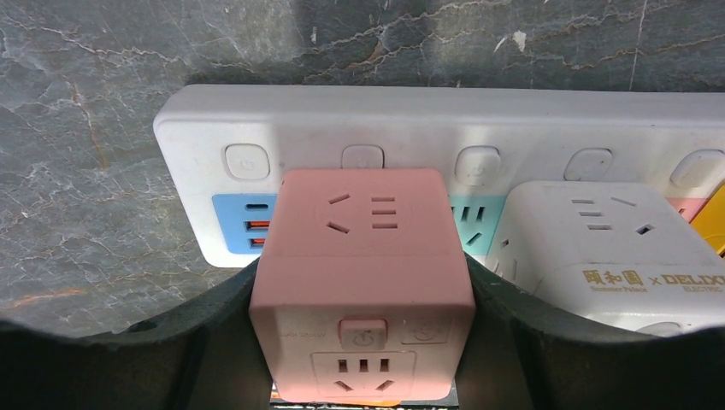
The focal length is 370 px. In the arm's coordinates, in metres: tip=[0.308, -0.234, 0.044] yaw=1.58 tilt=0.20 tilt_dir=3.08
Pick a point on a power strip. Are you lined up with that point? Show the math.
Power strip: at (499, 138)
Spot straight below the gripper: (363, 252)
Error right in the image ≈ 0.048 m
Error up in the image ≈ 0.046 m
Image right, in the arm's axes = (cos(yaw), sin(yaw)) = (cos(1.58), sin(1.58)) = (-0.009, 1.000)
Image up, in the arm's axes = (-sin(yaw), cos(yaw)) = (-1.000, -0.009)
Move = error right · image right + error up · image up = 0.048 · (-0.009, 1.000) + 0.046 · (-1.000, -0.009) = (-0.046, 0.048) m
Target = tip + move = (0.308, -0.234) + (-0.046, 0.048) = (0.262, -0.186) m
Length of the move = √((-0.046)² + 0.048²) = 0.066 m
Lined up (within 0.02 m)? 0.066 ≥ 0.02, so no
